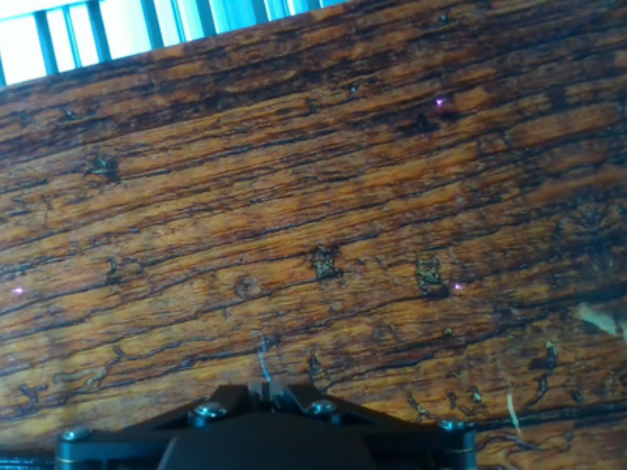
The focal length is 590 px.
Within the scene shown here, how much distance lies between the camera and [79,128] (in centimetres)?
42.5

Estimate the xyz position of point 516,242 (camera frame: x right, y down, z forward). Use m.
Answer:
(0.148, 0.005, 0.441)

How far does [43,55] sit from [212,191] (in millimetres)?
160

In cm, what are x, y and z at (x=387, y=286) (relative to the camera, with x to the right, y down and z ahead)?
(5.4, 3.8, 43.5)

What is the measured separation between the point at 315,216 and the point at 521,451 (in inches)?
8.80

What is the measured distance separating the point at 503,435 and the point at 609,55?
11.34 inches

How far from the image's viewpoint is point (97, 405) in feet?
1.378

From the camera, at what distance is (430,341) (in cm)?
43.5

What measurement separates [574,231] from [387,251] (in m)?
0.136

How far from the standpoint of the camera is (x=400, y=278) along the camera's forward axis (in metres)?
0.435

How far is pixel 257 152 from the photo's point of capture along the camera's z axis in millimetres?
432

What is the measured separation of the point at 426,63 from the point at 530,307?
19.4cm

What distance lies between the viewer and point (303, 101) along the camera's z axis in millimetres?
435

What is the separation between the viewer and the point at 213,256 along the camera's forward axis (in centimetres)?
42.8

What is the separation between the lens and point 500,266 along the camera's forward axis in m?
0.440

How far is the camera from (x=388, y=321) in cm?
43.4

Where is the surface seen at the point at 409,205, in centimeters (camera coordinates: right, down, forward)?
(7.0, -2.2, 43.7)

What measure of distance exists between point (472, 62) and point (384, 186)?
0.112 metres

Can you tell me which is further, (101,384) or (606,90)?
(606,90)
